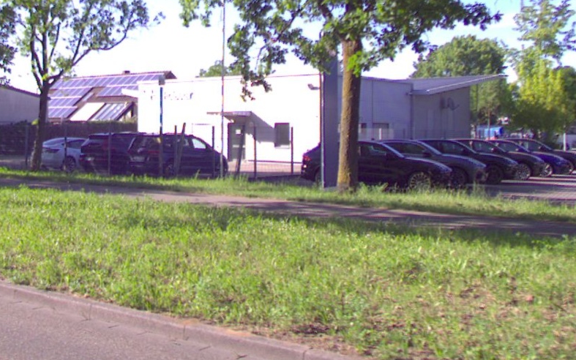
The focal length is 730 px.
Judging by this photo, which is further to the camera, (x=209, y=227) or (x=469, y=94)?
(x=469, y=94)

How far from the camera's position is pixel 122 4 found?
24.6m

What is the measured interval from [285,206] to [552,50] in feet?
155

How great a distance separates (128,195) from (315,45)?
6.78 meters

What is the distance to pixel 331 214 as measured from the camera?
12859mm

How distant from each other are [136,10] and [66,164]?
282 inches

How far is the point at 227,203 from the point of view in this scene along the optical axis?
14.5m

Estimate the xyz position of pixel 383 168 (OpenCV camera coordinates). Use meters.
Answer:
(2.95, -0.38, 24.85)

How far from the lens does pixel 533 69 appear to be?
186 feet

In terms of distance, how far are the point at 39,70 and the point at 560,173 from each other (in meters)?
23.5

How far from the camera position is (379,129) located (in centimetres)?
4301

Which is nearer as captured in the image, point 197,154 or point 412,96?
point 197,154

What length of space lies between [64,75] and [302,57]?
7.89 metres

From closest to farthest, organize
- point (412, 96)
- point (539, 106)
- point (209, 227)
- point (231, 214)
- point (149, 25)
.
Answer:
point (209, 227) → point (231, 214) → point (149, 25) → point (412, 96) → point (539, 106)

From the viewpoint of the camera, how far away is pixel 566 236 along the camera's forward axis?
35.8 feet

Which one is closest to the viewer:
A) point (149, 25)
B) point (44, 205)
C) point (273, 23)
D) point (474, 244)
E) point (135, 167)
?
point (474, 244)

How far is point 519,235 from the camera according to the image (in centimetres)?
1032

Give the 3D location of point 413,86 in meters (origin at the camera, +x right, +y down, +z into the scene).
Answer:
(7.22, -5.51, 46.12)

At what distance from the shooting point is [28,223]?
10083 millimetres

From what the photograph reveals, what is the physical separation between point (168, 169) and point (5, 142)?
88.4ft

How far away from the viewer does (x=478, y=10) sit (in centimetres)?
1532

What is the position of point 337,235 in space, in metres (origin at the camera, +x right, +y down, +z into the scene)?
(0.60, 0.70, 10.05)

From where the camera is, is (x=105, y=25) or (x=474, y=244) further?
(x=105, y=25)
